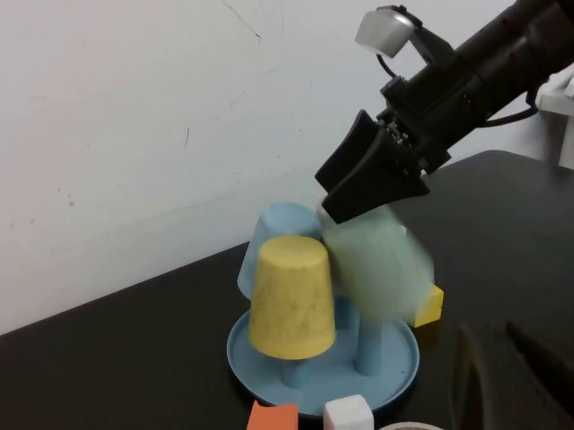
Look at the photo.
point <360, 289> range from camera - 49.1 cm
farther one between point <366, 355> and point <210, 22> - Point <210, 22>
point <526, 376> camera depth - 8.9 cm
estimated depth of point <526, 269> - 77.7 cm
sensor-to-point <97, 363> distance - 55.9 cm
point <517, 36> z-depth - 38.0 cm
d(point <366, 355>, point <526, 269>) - 35.1 cm
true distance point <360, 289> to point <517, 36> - 23.9 cm
